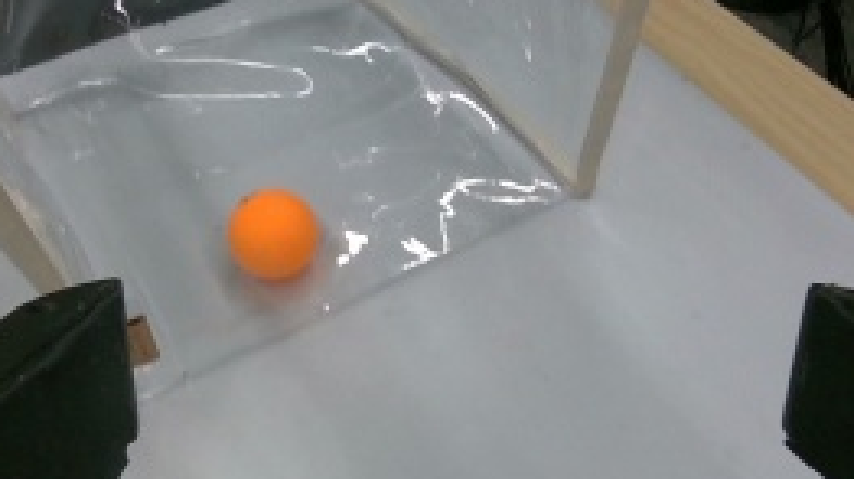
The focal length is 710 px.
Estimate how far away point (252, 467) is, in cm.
27.9
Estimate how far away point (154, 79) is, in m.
0.403
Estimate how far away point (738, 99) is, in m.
0.431
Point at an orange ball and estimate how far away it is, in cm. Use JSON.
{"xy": [272, 226], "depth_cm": 30.2}
